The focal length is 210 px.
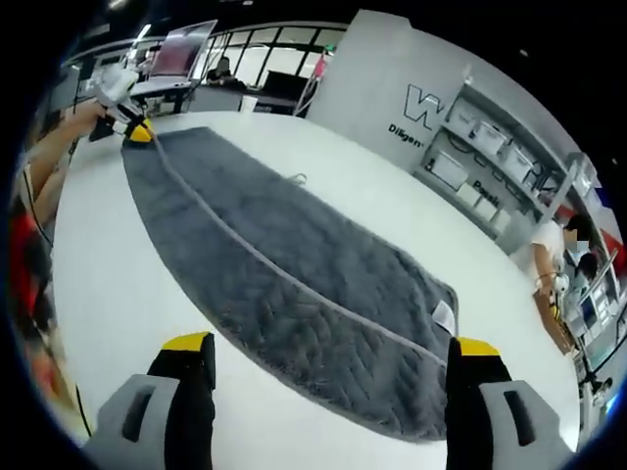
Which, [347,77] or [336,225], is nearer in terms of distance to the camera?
[336,225]

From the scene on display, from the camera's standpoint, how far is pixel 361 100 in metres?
2.234

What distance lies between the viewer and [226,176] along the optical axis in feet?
0.980

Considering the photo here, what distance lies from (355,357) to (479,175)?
2.754 m

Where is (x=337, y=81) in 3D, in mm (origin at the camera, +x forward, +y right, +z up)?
(2169, 175, 2186)

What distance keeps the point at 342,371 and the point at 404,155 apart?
2721mm

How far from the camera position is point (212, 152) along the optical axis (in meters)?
0.347

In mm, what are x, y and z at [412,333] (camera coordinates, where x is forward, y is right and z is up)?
(199, 97, -99)

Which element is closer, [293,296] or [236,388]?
[236,388]

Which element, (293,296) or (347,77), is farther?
(347,77)

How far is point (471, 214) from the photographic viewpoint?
1.934 m

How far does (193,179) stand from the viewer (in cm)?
26.1

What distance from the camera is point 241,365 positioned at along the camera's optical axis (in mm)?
126

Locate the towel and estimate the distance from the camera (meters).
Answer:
(294, 264), 0.217 meters

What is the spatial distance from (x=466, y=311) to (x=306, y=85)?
119.81 inches

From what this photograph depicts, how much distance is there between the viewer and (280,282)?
0.193 meters

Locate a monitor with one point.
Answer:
(181, 50)

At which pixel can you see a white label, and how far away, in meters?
(443, 315), 0.236 meters

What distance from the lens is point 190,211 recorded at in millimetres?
212

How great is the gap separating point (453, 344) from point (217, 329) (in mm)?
163
